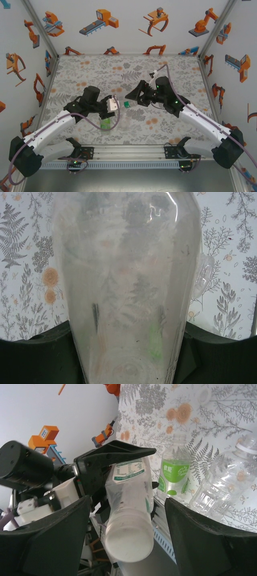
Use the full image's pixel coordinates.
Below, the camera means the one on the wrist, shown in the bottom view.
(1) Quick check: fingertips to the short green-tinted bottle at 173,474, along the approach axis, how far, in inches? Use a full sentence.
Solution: To be level with the short green-tinted bottle at 173,474, the gripper must still advance 6.0 in.
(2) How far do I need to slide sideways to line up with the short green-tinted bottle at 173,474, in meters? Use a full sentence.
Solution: Lining my fingers up with the short green-tinted bottle at 173,474 takes a sideways move of 0.099 m right.
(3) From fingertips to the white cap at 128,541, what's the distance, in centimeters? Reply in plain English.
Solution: Straight-line range from the fingertips to the white cap at 128,541: 4.0 cm.
